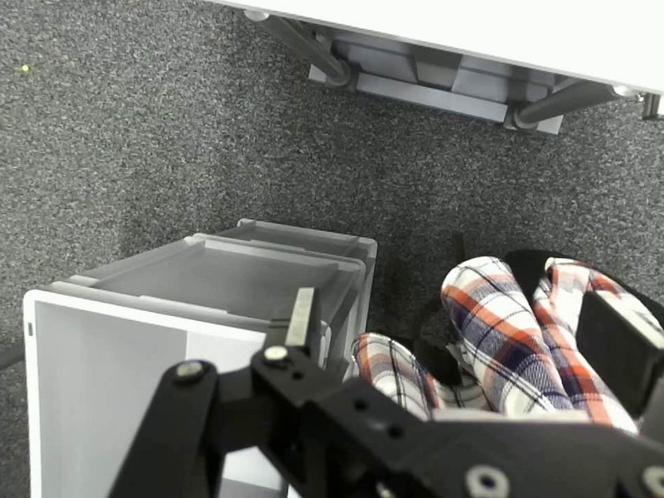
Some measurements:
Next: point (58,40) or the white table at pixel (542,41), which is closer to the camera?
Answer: The white table at pixel (542,41)
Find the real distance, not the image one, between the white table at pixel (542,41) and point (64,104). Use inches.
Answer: Around 52.5 inches
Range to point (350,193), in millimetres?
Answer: Around 1256 millimetres
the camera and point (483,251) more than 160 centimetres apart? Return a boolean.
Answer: False
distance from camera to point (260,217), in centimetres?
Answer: Around 131.9 centimetres
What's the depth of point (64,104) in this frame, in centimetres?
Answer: Around 137.0 centimetres
